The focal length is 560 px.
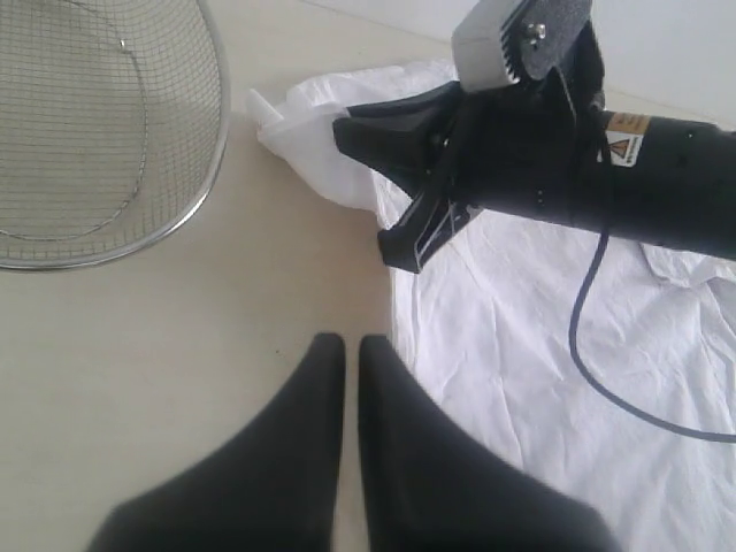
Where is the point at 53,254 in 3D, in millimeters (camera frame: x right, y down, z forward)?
(-193, 3, 355)

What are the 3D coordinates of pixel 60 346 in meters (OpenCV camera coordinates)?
(-0.177, 0.056, 0.332)

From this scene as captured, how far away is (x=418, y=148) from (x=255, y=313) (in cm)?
17.7

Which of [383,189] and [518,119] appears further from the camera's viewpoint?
[383,189]

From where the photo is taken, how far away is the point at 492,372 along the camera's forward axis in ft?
1.434

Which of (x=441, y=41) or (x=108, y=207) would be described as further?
(x=441, y=41)

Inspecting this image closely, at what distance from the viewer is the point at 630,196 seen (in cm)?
23.5

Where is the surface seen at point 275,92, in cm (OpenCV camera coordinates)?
(-7.8, -13.7, 49.5)

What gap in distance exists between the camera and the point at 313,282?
415 millimetres

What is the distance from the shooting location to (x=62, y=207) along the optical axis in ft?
1.225

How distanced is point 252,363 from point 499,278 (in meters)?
0.225

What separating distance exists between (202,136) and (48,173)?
0.108m

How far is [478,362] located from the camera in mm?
436

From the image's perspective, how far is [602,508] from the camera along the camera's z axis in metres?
0.421

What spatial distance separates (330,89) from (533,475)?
0.352m

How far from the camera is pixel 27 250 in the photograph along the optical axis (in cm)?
35.0

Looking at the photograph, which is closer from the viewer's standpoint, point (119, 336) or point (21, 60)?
point (119, 336)

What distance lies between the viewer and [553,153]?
243 mm

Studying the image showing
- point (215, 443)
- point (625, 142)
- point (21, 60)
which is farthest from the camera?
point (21, 60)

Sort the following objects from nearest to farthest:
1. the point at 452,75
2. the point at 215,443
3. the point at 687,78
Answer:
the point at 215,443, the point at 452,75, the point at 687,78

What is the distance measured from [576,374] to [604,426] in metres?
0.044

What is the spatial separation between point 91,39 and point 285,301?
262 millimetres

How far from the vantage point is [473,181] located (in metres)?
0.264
